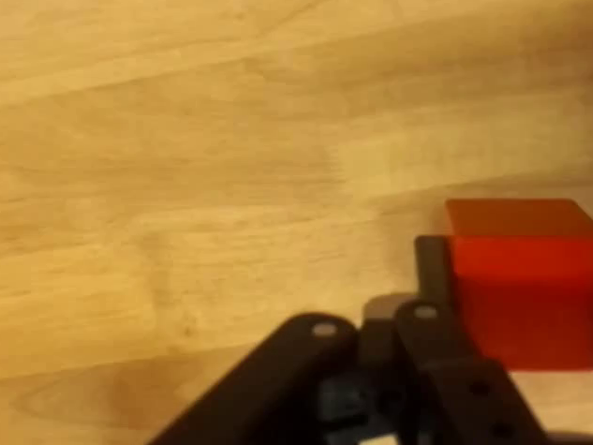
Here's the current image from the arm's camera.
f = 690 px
Would you say the orange block at column 529, row 300 sits under 20 cm away from the camera? Answer: Yes.
Give me the direct distance from the point at column 363, row 66 to the orange block at column 529, row 300. Answer: 16.4 cm.
I want to know how far the point at column 287, row 97 is from the camera. Answer: 29.8 cm.
I'd like the distance from the camera to the point at column 363, row 66. Answer: 28.5 cm.
how far is it the point at column 438, row 203 to the point at column 549, row 216 Answer: 15.2 cm.
What's nearer the camera in this picture, the point at column 592, row 140 or the point at column 382, row 390? Answer: The point at column 382, row 390.
Can you see whether the point at column 438, row 203 or the point at column 7, row 425 is farther from the camera? Answer: The point at column 7, row 425.
